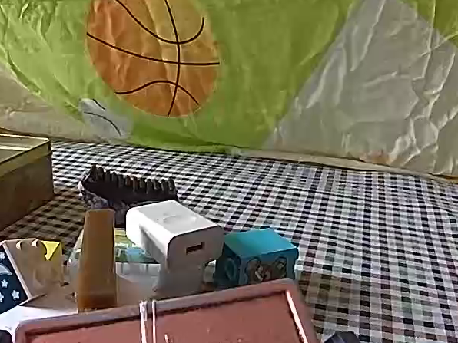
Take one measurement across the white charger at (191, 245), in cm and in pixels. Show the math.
True size: about 4.3 cm
Endpoints: (146, 253), (223, 240)
Size in the image = sqrt((223 - 146)^2 + (253 - 240)^2) = 78 px
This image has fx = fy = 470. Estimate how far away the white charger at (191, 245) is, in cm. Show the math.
Depth = focal length * true size / size in the image = 470 * 4.3 / 78 = 25.9 cm
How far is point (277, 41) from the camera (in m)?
0.464
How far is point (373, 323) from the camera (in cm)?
24.5
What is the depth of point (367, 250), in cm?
32.9
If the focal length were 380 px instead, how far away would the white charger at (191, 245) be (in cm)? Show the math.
Depth = focal length * true size / size in the image = 380 * 4.3 / 78 = 20.9 cm
